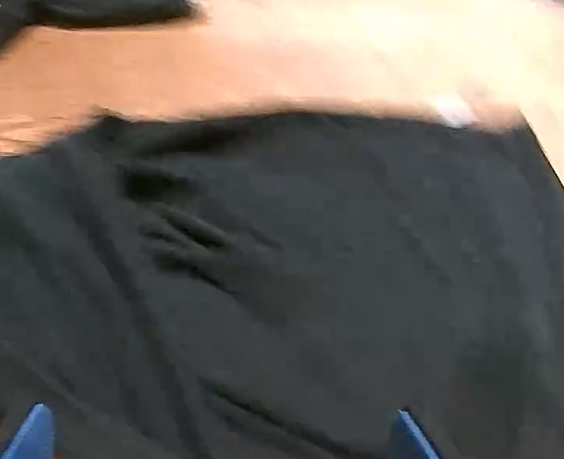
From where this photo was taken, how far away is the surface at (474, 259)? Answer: Roughly 292 mm from the viewpoint.
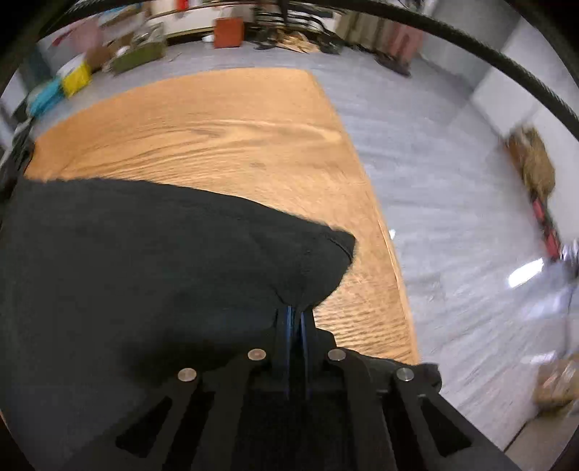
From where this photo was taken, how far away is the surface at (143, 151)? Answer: Roughly 186 mm from the viewpoint.
